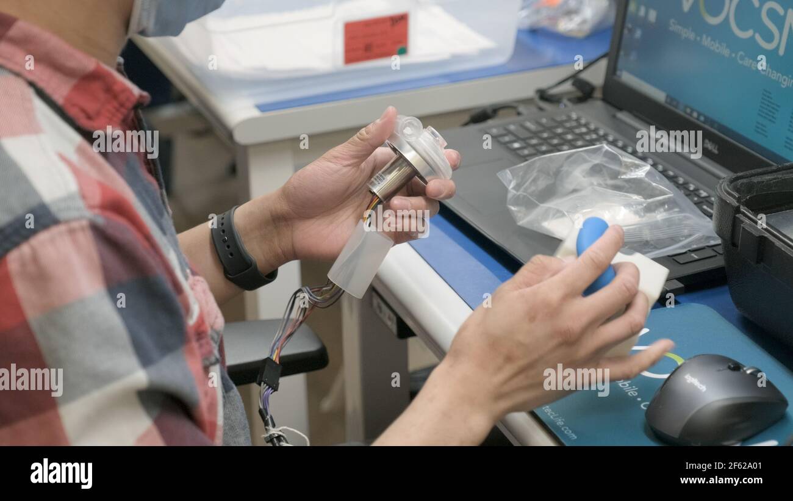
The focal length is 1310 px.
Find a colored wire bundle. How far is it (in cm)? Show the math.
Location: (293, 324)
Edges: (266, 436), (373, 196)
Size in the image = sqrt((373 - 266)^2 + (436 - 196)^2) = 263 px
Actual size ≈ 23.6 cm
Distance = focal length * actual size / size in the image = 1310 * 23.6 / 263 = 117.6 cm
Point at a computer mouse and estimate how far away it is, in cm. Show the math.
Location: (714, 403)
Edges: (647, 410), (784, 395)
Size in the image = sqrt((784 - 647)^2 + (410 - 395)^2) = 138 px
Actual size ≈ 10.1 cm
Distance = focal length * actual size / size in the image = 1310 * 10.1 / 138 = 95.9 cm
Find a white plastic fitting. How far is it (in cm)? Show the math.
Location: (385, 186)
Edges: (343, 289), (427, 127)
Size in the image = sqrt((427 - 343)^2 + (289 - 127)^2) = 182 px
Actual size ≈ 15.2 cm
Distance = focal length * actual size / size in the image = 1310 * 15.2 / 182 = 109.4 cm
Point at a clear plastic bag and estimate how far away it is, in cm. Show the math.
Location: (606, 198)
Edges: (498, 174), (712, 227)
Size in the image = sqrt((712 - 498)^2 + (227 - 174)^2) = 220 px
Actual size ≈ 20.4 cm
Distance = focal length * actual size / size in the image = 1310 * 20.4 / 220 = 121.5 cm
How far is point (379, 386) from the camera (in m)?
1.448
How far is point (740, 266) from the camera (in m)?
1.059
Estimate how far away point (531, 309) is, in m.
0.957
